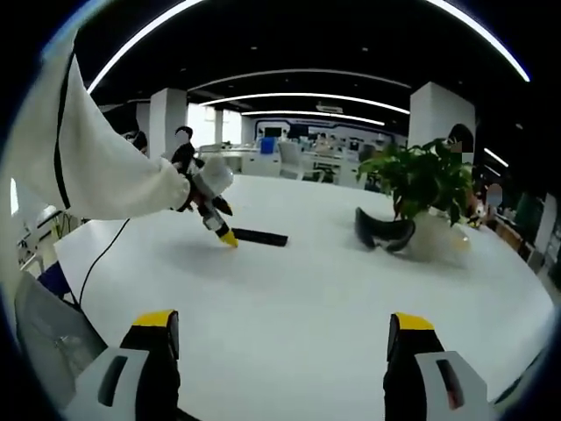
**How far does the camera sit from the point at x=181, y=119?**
327.6 cm.

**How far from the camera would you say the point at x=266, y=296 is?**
29.1 cm.

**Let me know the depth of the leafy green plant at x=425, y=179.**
33.6 cm.

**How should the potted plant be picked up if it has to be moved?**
By its pot, not its leaves

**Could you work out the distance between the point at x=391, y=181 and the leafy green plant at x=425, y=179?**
11.7 cm.

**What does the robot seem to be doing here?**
Handling objects on a tabletop

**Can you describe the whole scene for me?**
A wide, rounded camera view shows a white table in an office-like room with a dark ceiling and bright strip lights. A robot arm with a loose white covering reaches in from the left, and a potted plant stands on the right with dark objects lying on the table. Gripper fingers with yellow tips show along the bottom edge.

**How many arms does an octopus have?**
Eight

